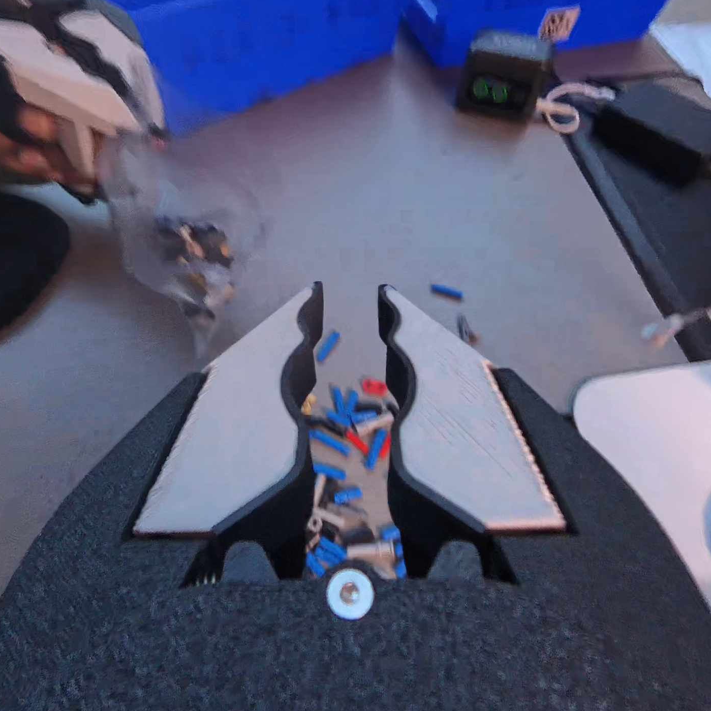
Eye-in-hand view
<question>Compared with the spot at pixel (127, 174), is the spot at pixel (438, 146) closer to the camera? (yes/no)</question>
<answer>No.</answer>
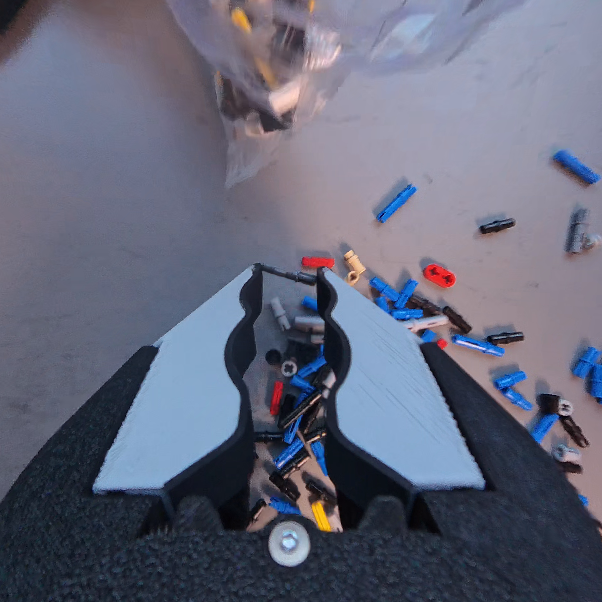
<question>Compared with the spot at pixel (324, 204), is the spot at pixel (288, 20) closer to the camera? (yes/no)</question>
<answer>Yes.</answer>
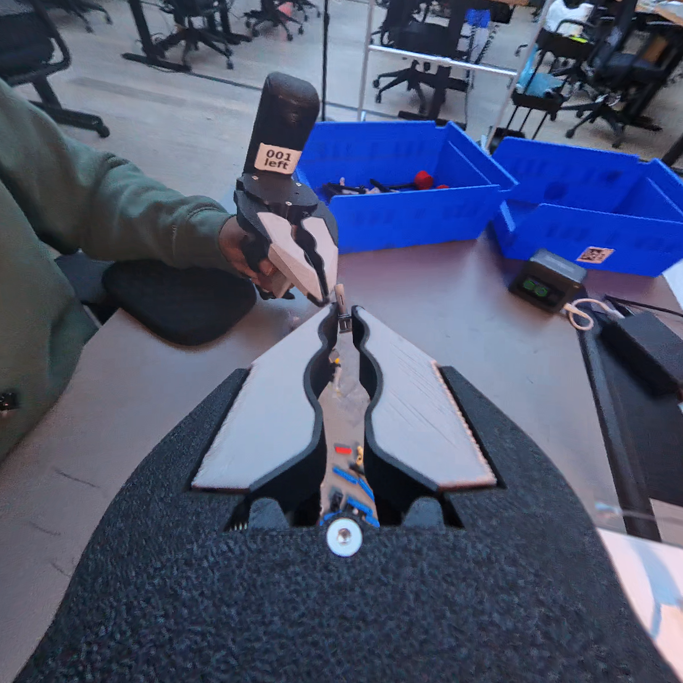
<question>Compared with the spot at pixel (595, 234), is the spot at pixel (4, 188) closer to the camera? (yes/no)</question>
<answer>Yes.</answer>
